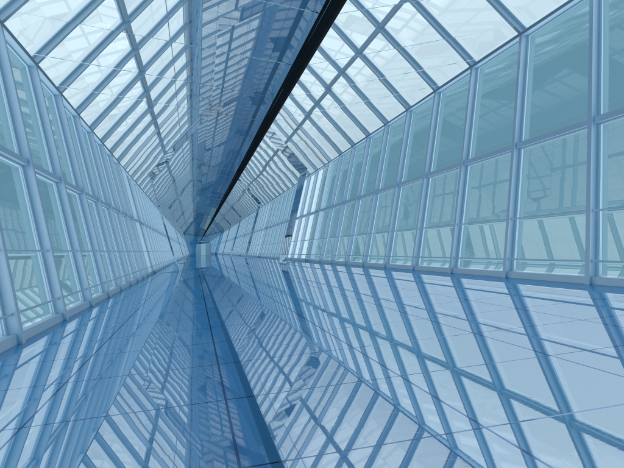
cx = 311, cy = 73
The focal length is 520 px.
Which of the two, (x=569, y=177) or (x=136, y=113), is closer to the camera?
(x=136, y=113)

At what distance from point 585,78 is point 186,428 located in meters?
51.0

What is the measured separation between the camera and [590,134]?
758 cm

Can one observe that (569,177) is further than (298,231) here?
Yes

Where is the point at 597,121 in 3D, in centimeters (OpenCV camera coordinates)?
(420, 71, 760)

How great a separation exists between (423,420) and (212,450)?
0.91m

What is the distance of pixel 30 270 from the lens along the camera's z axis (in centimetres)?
1874

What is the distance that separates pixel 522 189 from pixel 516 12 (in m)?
34.0

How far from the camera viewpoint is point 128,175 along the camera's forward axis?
969 inches

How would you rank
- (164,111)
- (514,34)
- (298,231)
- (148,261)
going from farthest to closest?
(298,231) → (148,261) → (164,111) → (514,34)

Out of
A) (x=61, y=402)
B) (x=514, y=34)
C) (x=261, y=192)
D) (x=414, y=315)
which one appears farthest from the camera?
(x=261, y=192)

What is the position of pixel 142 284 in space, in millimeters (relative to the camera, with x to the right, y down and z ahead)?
(-4851, 6033, 14748)

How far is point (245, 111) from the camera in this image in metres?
11.5

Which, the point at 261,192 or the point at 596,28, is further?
the point at 261,192

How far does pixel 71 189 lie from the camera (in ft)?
35.0

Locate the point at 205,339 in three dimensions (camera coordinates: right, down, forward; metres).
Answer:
(-0.99, 2.47, 4.79)

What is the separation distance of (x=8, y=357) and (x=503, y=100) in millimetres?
42313

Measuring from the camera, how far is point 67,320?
23.4ft

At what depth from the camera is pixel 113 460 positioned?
2.08 meters

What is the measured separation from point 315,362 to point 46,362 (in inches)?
92.6

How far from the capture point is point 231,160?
17524 millimetres

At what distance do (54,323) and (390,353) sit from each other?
16.8 ft

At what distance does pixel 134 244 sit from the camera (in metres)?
18.5
